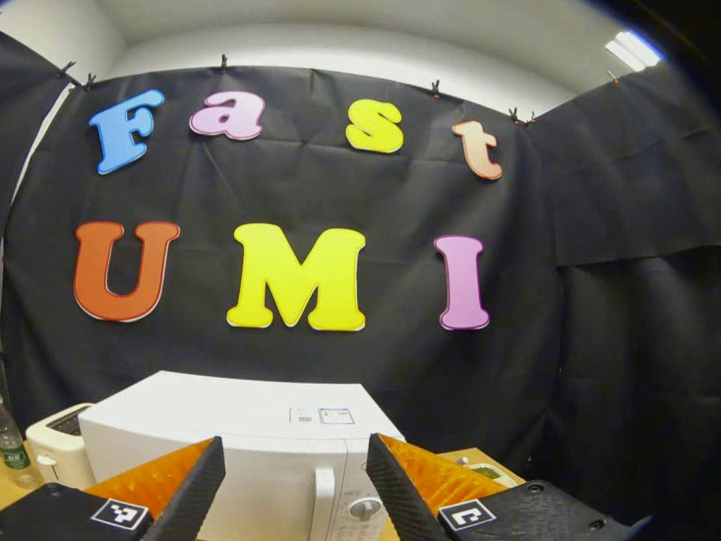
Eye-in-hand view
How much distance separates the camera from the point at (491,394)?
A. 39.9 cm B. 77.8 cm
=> B
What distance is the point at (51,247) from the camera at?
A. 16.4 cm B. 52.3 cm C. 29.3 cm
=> B
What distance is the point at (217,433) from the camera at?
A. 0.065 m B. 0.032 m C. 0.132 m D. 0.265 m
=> D
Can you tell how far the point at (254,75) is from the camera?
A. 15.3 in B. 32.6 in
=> B
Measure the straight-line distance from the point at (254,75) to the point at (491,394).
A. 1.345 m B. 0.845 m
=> A
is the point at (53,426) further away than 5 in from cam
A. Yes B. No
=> A
